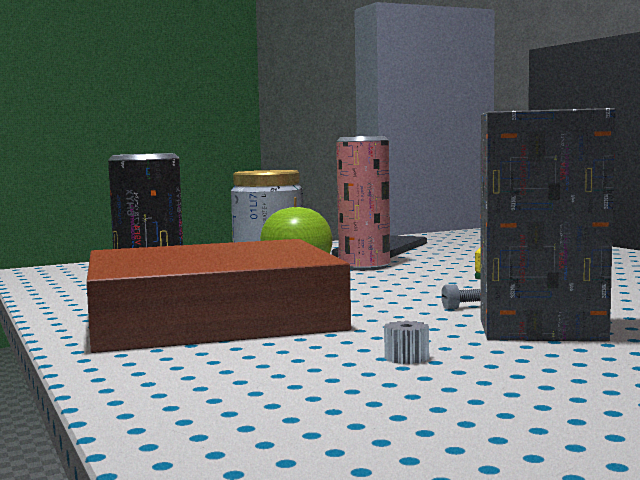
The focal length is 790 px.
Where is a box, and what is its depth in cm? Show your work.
Position in the image: (547, 224)
Edges: (546, 340), (548, 110)
Size in the image = sqrt((548 - 546)^2 + (340 - 110)^2) = 230 px
Real size ≈ 14.6 cm
Depth = focal length * real size / size in the image = 790 * 14.6 / 230 = 50.1 cm
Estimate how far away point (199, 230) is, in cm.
429.2
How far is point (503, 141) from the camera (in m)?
0.499
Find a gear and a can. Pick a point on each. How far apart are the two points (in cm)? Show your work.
Gear: at (406, 342), depth ≈ 46.8 cm
Can: at (363, 202), depth ≈ 78.7 cm
Difference across the image ≈ 9.8 cm
Depth difference = 78.7 - 46.8 = 31.9 cm
Straight-line distance = sqrt(difference across the image^2 + depth difference^2) = sqrt(9.8^2 + 31.9^2) = 33.4 cm
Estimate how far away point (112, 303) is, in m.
0.508
